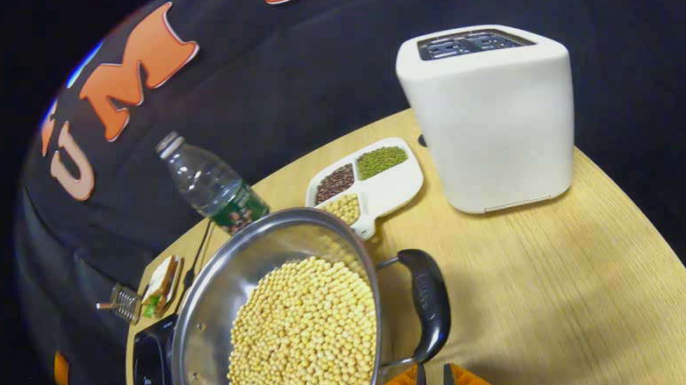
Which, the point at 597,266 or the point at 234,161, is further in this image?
the point at 234,161

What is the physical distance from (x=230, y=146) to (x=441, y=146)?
53.5 cm

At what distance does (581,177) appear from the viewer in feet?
0.65

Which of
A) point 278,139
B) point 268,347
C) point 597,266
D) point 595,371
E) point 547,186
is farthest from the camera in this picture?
point 278,139

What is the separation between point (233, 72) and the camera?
492 millimetres

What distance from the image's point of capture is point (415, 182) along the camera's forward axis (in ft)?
0.97

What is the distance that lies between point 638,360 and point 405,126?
464mm

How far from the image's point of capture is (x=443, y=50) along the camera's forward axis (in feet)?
0.62

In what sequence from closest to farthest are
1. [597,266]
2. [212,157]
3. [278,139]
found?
1. [597,266]
2. [212,157]
3. [278,139]

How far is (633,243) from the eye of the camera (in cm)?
12.4

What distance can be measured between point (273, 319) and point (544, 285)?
0.25 metres

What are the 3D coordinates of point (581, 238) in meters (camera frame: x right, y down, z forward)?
(0.181, 0.033, 0.157)

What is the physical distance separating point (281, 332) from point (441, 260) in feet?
0.57

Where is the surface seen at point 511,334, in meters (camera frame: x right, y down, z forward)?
(0.108, 0.106, 0.138)

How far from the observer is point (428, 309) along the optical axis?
12.5cm

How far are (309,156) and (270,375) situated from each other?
453mm

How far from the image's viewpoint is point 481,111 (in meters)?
0.16

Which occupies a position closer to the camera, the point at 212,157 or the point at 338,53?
the point at 212,157

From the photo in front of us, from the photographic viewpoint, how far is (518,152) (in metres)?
0.17

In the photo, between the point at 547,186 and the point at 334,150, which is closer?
the point at 547,186

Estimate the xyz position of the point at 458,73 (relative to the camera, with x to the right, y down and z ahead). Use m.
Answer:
(0.062, -0.086, 0.147)

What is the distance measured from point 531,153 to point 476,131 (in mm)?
47

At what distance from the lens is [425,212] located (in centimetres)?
27.2
